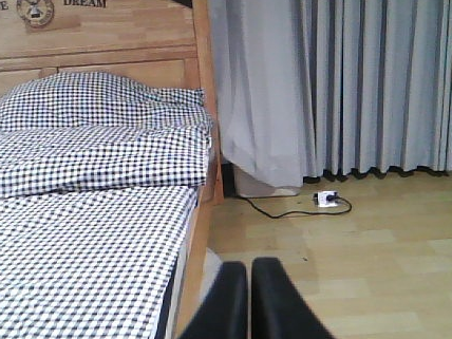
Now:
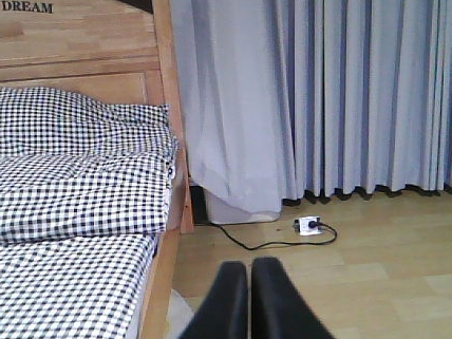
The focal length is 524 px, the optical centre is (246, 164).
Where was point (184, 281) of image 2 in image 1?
[217, 241]
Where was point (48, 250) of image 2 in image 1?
[114, 195]
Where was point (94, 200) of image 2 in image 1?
[149, 158]
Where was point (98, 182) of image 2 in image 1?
[151, 145]
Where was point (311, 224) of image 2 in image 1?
[328, 197]
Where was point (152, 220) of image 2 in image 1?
[195, 174]
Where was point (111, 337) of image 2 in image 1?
[170, 249]
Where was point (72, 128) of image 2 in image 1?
[122, 106]
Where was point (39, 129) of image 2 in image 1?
[95, 107]
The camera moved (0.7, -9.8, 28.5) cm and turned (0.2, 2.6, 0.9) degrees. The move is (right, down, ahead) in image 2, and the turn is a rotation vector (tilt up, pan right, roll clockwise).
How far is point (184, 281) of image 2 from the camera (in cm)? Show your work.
In image 1: (217, 241)
Lens distortion: small
Corrected for the turn = (217, 241) rotated by (-0.2, -2.6, -0.9) degrees = (194, 244)
Disparity in y = 244 − 281 = -37 px
Pixels from centre = 244 − 164 = 80 px
Depth = (focal length × move down − pixels from centre × move ahead) ÷ disparity = (524 × (-9.8) − 80 × 28.5) ÷ (-37) = (-5135.2 − 2280) ÷ (-37) = -7415.2 ÷ (-37) = 200.4 cm
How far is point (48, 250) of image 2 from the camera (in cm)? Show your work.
In image 1: (114, 195)
Lens distortion: small
Corrected for the turn = (114, 195) rotated by (-0.2, -2.6, -0.9) degrees = (89, 200)
Disparity in y = 200 − 250 = -50 px
Pixels from centre = 200 − 164 = 36 px
Depth = (focal length × move down − pixels from centre × move ahead) ÷ disparity = (524 × (-9.8) − 36 × 28.5) ÷ (-50) = (-5135.2 − 1026) ÷ (-50) = -6161.2 ÷ (-50) = 123.2 cm
